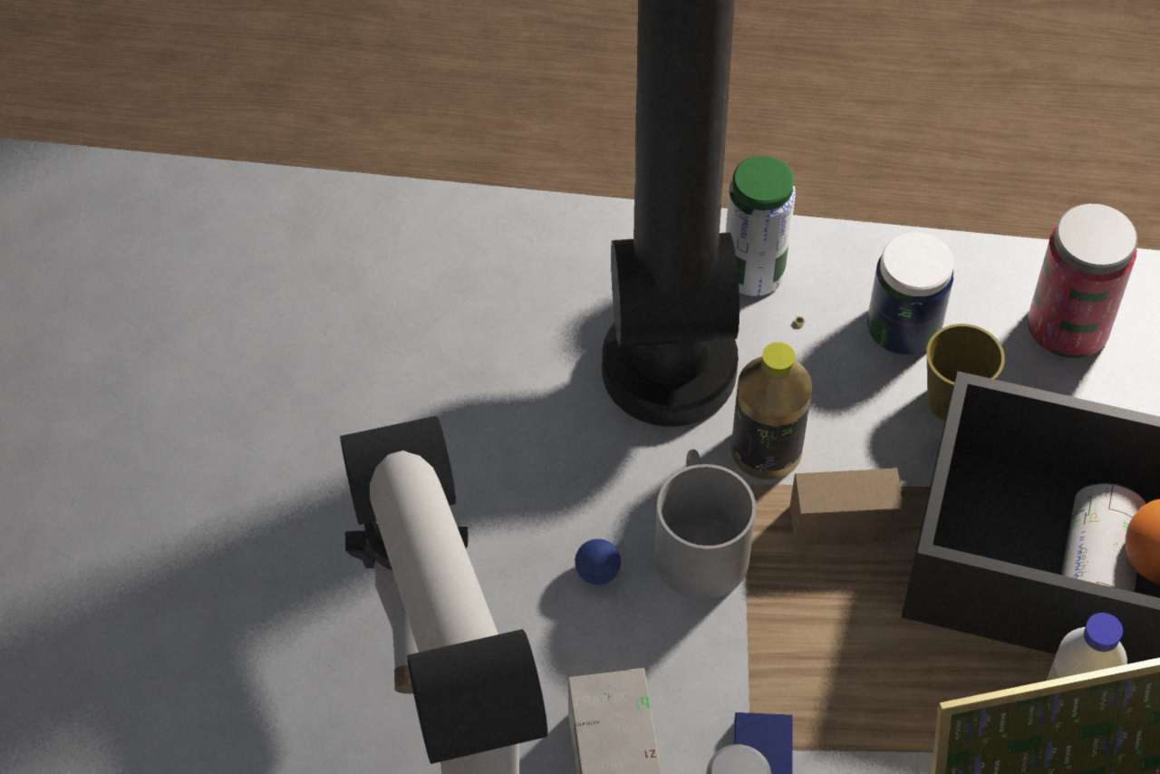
> Could you tell me how far apart the ball at (x=597, y=561) and the jar at (x=910, y=293) really are? I need it in m. Just the number.
0.40
> What depth would a depth sensor at the camera report for the spot at pixel (x=178, y=493)? I need it in m. Just the number.
2.13
> please estimate depth for the ball at (x=597, y=561)
I need it in m. Just the number.
2.04
> In terms of depth, which comes first from the camera: the spot at pixel (x=1112, y=456) or the spot at pixel (x=1025, y=231)?
spot at pixel (x=1112, y=456)
> I need to know: is the jar at (x=910, y=293) over 4.4 meters from the camera? Answer yes or no.
No
